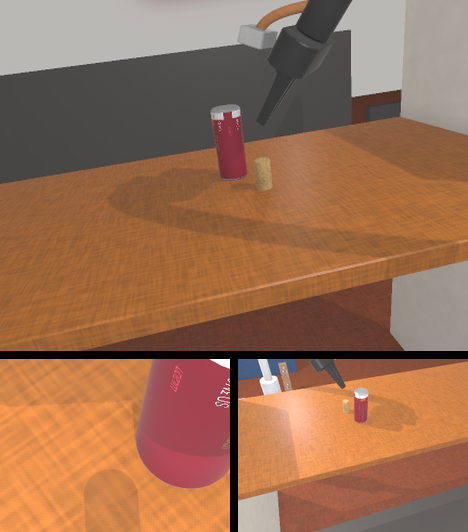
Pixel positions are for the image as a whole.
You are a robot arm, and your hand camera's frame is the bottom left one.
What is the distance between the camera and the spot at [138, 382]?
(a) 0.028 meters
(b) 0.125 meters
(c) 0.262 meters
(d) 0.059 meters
c
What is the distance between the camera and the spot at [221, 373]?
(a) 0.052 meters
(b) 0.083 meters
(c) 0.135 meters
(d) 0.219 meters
c
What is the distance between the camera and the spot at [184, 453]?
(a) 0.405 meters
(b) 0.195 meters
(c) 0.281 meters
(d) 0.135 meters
b
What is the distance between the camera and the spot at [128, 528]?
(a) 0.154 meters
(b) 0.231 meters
b
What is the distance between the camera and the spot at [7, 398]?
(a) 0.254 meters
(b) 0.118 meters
a
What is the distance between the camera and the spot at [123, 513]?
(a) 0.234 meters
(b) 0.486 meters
a
